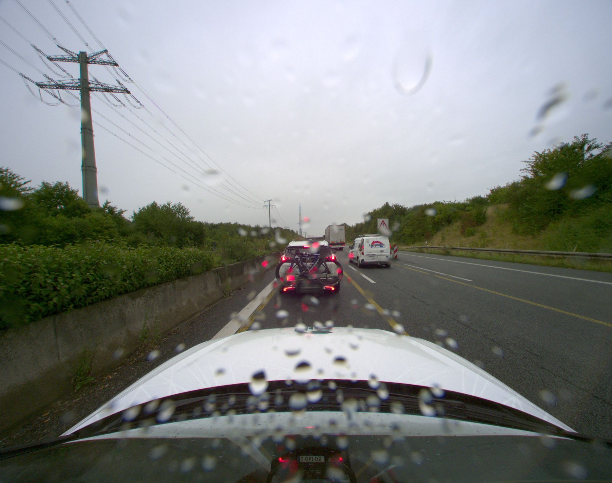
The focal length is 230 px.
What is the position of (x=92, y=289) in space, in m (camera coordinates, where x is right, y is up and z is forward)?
(-2.58, -0.58, 2.72)

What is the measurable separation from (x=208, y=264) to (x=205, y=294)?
75 centimetres

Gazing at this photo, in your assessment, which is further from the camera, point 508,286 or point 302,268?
point 508,286

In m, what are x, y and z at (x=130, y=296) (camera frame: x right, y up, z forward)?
(-2.62, -0.82, 3.35)

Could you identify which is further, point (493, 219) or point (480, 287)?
point (493, 219)

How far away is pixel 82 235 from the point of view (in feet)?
80.3

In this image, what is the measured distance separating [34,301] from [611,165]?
30165 millimetres

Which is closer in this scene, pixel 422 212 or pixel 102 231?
pixel 102 231

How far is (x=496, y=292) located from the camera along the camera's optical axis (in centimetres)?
637

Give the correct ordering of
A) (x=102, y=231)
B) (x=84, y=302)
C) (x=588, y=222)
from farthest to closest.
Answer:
(x=102, y=231) > (x=588, y=222) > (x=84, y=302)

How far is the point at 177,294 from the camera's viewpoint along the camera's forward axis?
445cm

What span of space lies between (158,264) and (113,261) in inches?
31.0

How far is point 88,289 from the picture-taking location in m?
2.68

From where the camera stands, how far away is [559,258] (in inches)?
474

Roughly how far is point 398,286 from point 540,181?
78.9 feet

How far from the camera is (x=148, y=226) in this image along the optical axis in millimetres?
39095

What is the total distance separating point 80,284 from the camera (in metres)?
2.60

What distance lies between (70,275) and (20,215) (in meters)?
27.7

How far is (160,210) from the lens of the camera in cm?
4459

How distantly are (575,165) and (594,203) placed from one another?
3.28 metres

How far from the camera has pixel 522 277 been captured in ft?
28.4

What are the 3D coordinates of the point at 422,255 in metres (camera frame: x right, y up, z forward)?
(10.86, -1.44, 22.23)

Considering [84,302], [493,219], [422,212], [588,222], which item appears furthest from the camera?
[422,212]
